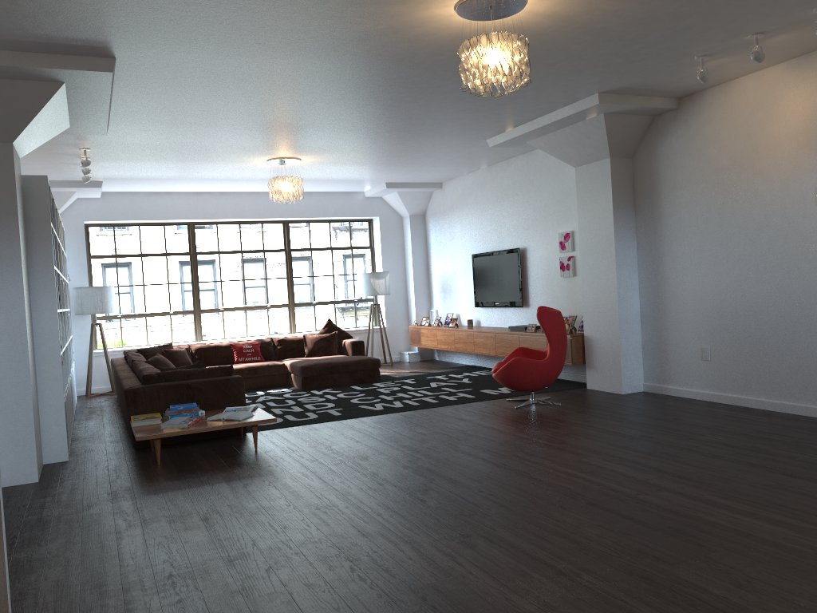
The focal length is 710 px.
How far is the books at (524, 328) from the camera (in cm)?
954.8
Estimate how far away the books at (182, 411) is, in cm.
627.2
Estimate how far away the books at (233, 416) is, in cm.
603.2
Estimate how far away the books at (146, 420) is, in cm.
608.7
